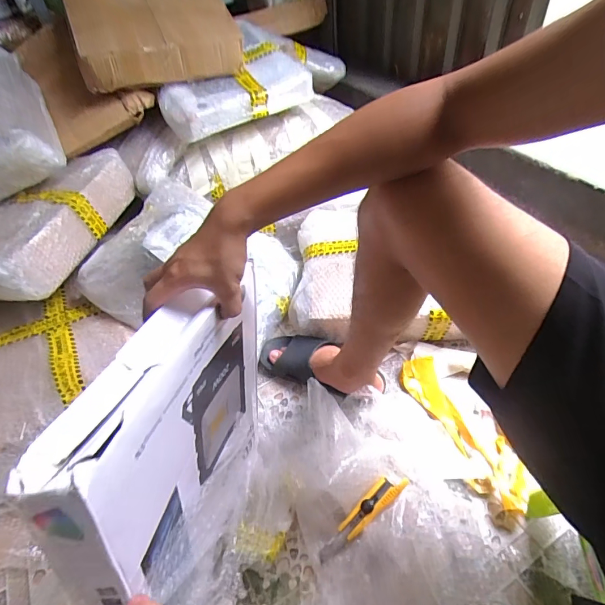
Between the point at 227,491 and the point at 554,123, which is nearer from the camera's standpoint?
the point at 554,123

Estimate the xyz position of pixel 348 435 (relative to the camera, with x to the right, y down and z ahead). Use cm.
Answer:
(7.8, 22.5, 66.2)

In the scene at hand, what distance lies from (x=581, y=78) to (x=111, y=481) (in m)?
0.428

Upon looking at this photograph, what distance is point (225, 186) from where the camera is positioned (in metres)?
1.011

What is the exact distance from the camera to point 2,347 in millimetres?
769

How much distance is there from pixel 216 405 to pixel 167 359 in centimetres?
14.1

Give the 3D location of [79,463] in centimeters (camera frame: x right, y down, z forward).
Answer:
(-14.7, 10.6, 25.7)

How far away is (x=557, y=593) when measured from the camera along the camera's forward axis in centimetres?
53.4

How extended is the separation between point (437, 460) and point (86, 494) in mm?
569

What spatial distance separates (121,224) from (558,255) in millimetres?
912

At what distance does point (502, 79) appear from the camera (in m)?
0.299

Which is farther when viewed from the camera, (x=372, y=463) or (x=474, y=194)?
(x=372, y=463)

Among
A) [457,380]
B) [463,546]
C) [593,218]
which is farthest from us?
[593,218]

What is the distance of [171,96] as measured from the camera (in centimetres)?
94.0

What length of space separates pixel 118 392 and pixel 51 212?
2.031ft

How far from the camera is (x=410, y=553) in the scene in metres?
0.558

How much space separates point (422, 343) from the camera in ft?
2.641

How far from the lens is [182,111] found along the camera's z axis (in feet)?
2.937

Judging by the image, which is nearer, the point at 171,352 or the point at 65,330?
the point at 171,352

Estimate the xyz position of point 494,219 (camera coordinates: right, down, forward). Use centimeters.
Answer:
(18.2, -7.9, 37.2)

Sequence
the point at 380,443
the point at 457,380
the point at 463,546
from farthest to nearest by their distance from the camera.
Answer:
the point at 457,380, the point at 380,443, the point at 463,546

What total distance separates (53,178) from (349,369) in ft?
2.483

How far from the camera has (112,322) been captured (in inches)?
31.73
